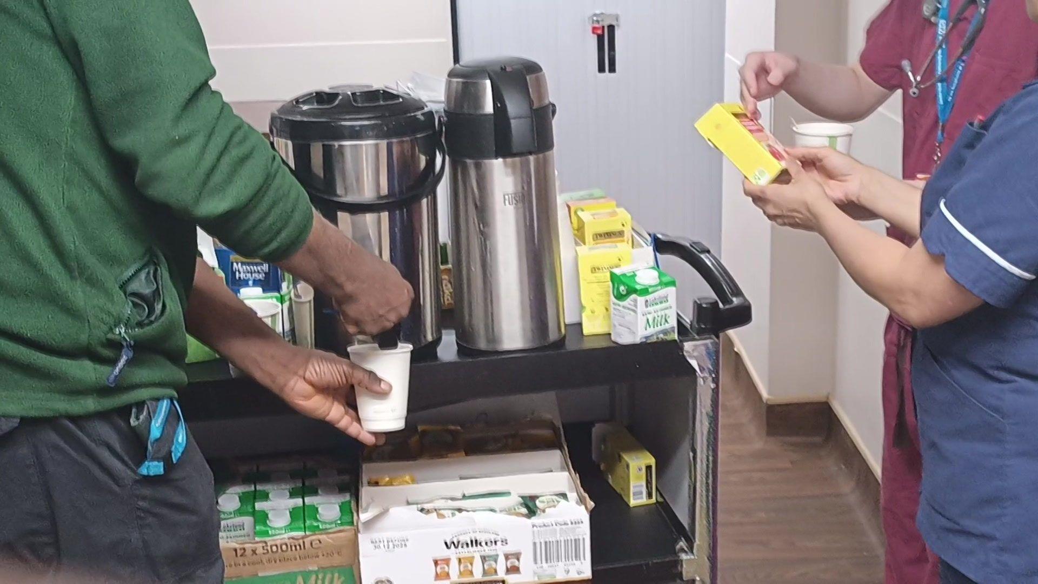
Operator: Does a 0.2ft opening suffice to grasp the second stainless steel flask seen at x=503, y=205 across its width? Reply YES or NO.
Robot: NO.
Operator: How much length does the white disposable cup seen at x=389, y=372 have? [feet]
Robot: About 0.3ft.
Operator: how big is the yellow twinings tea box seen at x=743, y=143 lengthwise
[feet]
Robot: About 0.4ft.
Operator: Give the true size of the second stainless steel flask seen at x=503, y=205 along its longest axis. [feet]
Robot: About 1.2ft.
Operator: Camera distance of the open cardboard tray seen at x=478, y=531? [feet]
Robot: About 6.9ft.
